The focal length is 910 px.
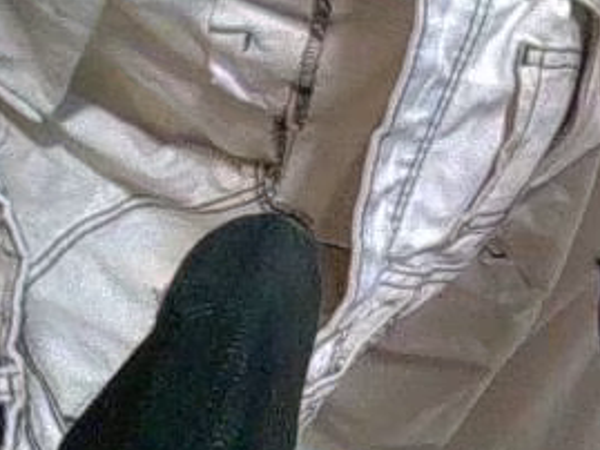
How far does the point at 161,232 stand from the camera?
0.42 metres

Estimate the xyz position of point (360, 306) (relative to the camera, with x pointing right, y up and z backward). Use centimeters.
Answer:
(2.1, -2.7, -30.4)

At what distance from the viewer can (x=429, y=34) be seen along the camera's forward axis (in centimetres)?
27.1

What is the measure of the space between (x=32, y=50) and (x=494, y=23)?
195mm

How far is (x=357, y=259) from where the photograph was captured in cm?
28.9

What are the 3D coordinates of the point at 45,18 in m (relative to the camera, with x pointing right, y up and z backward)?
(-0.101, 0.083, -0.371)

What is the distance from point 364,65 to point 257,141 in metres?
0.07

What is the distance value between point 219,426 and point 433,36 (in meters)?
0.22

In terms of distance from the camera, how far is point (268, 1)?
0.36 metres

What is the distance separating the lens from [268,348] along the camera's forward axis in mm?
76

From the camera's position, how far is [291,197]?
400 mm

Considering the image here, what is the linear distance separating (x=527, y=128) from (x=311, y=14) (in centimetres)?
10.1

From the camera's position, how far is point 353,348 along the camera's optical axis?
0.32m

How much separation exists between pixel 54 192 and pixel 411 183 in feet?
0.60

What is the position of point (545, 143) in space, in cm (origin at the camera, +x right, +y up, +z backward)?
(9.2, 3.0, -33.1)

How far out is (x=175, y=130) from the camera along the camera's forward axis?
413mm

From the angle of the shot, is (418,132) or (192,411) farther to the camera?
(418,132)

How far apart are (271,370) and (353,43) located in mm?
299

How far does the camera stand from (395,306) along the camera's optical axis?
1.060ft
